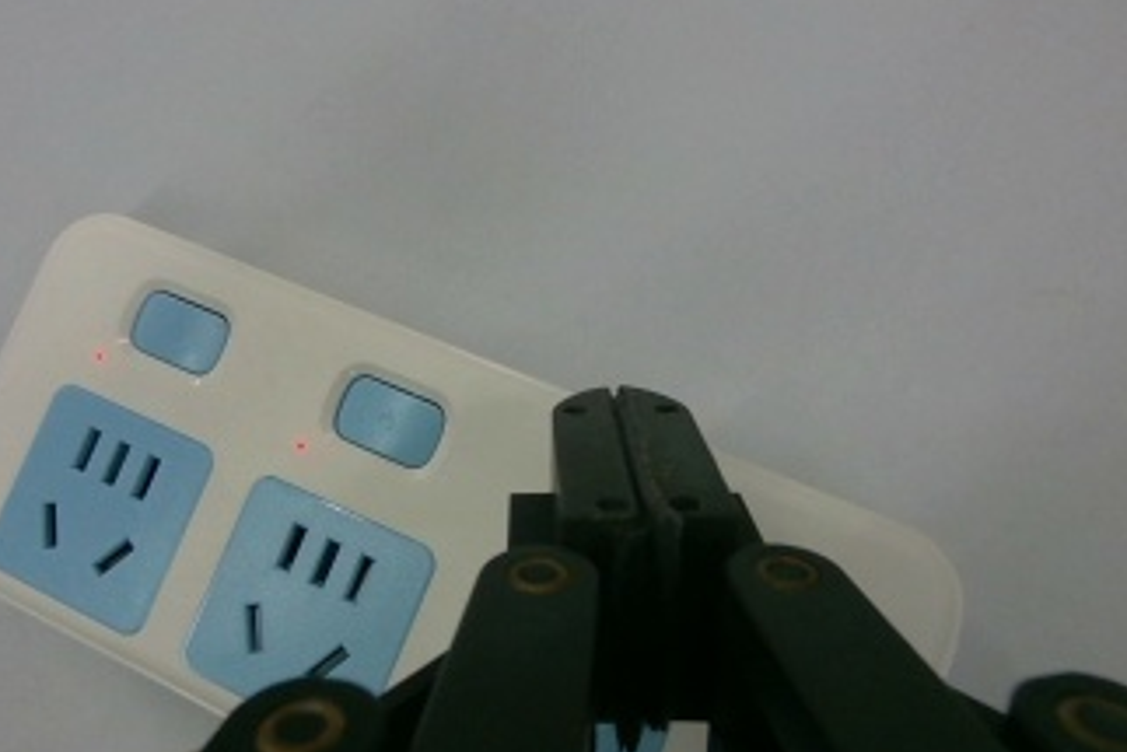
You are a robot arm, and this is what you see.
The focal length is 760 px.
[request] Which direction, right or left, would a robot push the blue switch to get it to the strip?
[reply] left
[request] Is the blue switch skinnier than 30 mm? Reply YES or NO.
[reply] YES
